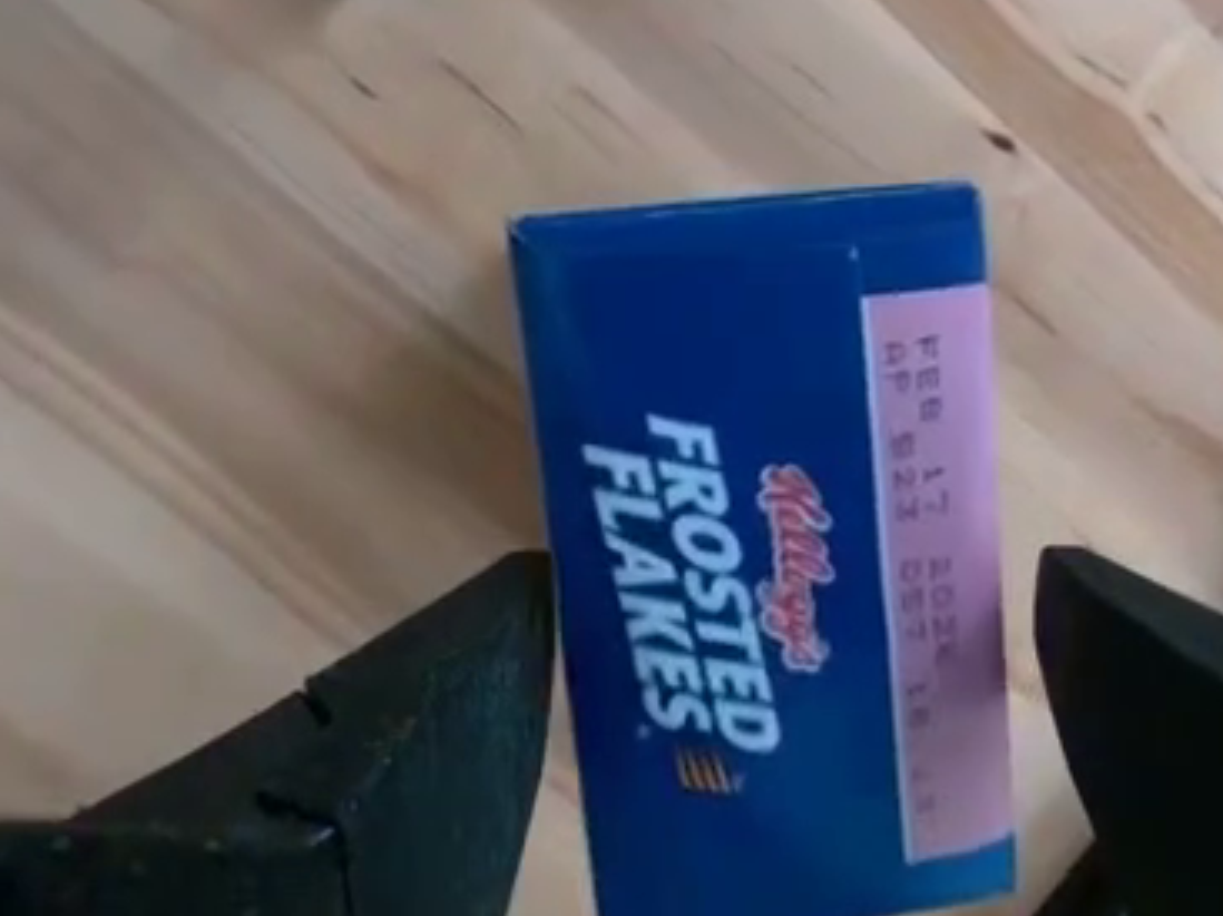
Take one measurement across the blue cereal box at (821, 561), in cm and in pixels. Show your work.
True size ~ 4.1 cm
Endpoints: (559, 595), (997, 539)
Apparent size = sqrt((997 - 559)**2 + (595 - 539)**2) = 442 px
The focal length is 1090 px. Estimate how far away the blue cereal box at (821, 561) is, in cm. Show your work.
Depth = focal length * true size / apparent size = 1090 * 4.1 / 442 = 10.1 cm
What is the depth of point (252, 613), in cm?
21.1
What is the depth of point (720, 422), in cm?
9.6
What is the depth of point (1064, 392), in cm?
23.4
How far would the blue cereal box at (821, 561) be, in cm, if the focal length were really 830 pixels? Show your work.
Depth = focal length * true size / apparent size = 830 * 4.1 / 442 = 7.7 cm
